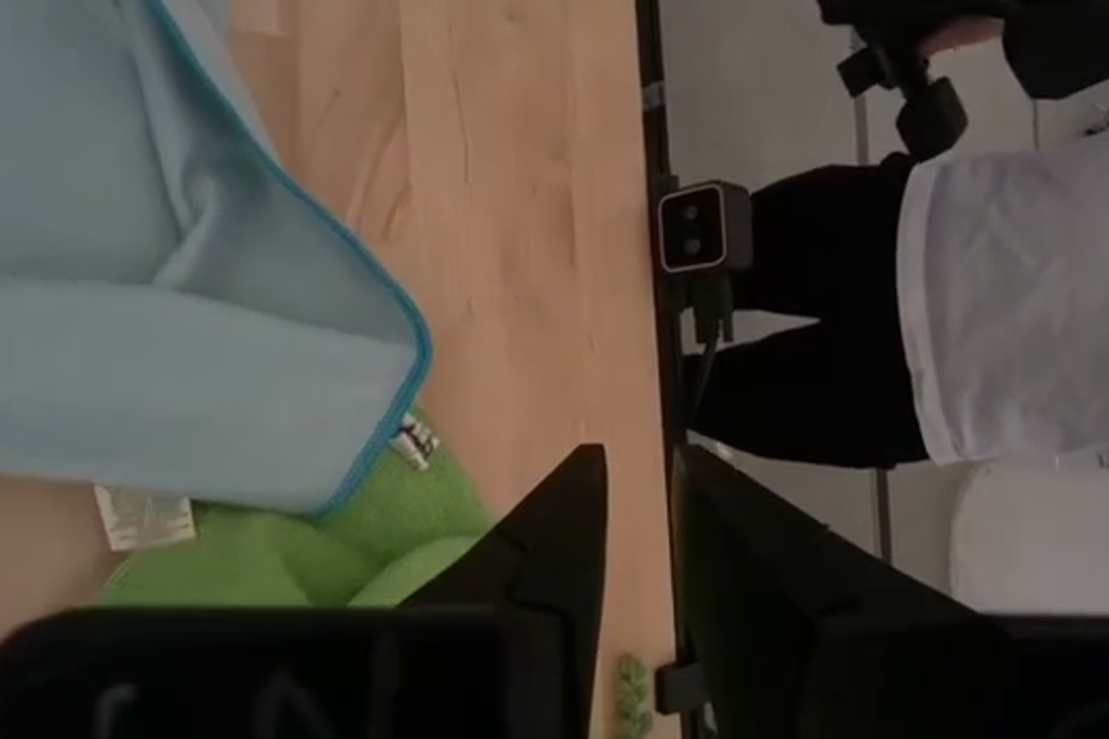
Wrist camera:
depth from camera for the white tag @ <150, 521>
(A) 29.5 in
(B) 53.3 in
(C) 16.3 in
(D) 9.0 in
-> D
What's the physical length of the white tag @ <150, 521>?
(A) 1.1 in
(B) 0.5 in
(C) 0.1 in
(D) 0.2 in
-> A
For this image, determine the depth of the cloth @ <360, 556>.
(A) 7.3 in
(B) 10.6 in
-> B
